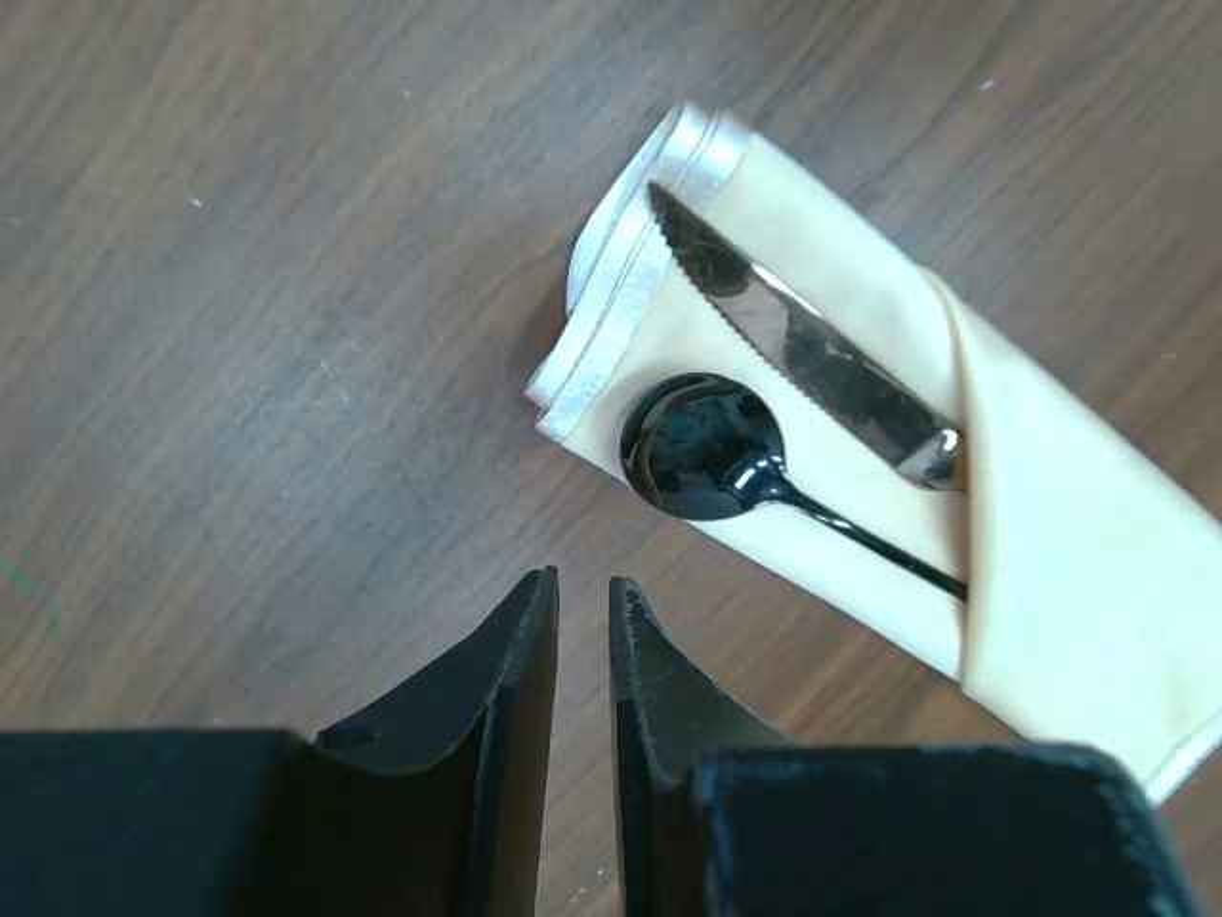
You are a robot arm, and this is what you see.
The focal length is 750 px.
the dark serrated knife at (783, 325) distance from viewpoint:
196mm.
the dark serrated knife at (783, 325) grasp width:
18mm.
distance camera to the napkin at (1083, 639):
225mm.
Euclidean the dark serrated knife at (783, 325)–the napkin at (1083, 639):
136mm.
